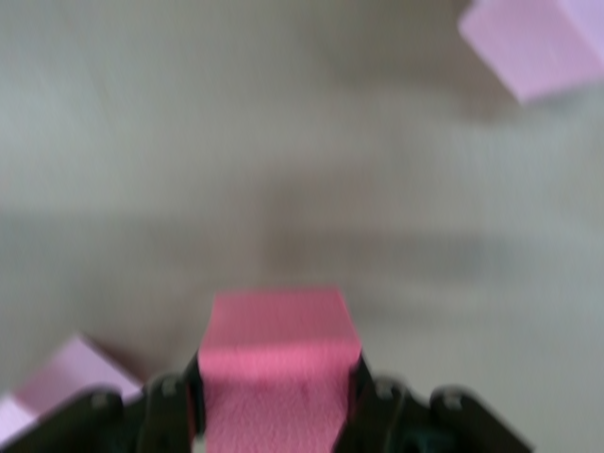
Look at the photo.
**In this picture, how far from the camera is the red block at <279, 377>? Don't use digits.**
Thirteen centimetres.

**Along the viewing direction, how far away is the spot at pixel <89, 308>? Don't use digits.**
Twenty centimetres.

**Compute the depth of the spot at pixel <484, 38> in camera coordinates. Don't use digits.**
Twenty-one centimetres.

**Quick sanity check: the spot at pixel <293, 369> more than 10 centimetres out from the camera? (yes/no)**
Yes.

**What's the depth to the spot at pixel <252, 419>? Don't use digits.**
Twelve centimetres.

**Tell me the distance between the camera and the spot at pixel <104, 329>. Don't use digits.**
Twenty-one centimetres.

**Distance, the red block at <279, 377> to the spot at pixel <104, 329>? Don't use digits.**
Thirteen centimetres.

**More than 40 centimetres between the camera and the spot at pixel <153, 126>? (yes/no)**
No.

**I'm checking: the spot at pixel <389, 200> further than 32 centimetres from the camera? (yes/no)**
No.

